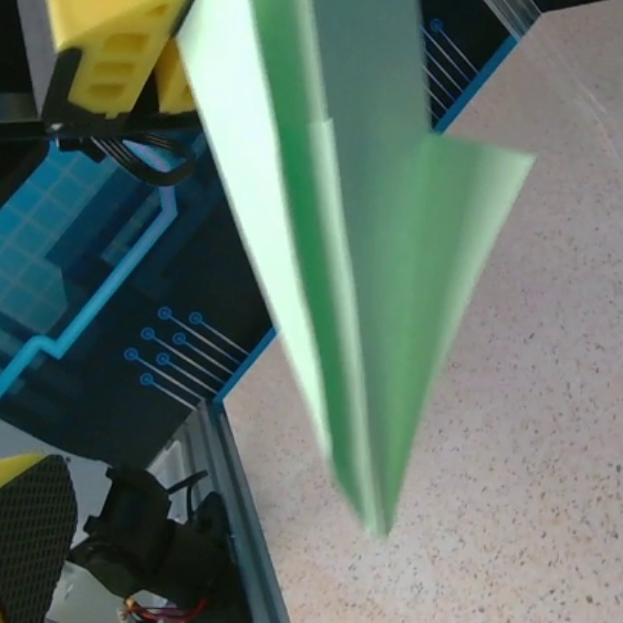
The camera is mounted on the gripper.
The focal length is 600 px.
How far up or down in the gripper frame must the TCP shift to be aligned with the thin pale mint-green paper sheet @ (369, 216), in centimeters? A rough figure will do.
Up 3 centimeters
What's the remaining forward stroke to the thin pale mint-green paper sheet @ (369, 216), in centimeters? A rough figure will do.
4 centimeters
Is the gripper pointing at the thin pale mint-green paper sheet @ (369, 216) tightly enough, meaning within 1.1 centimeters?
No
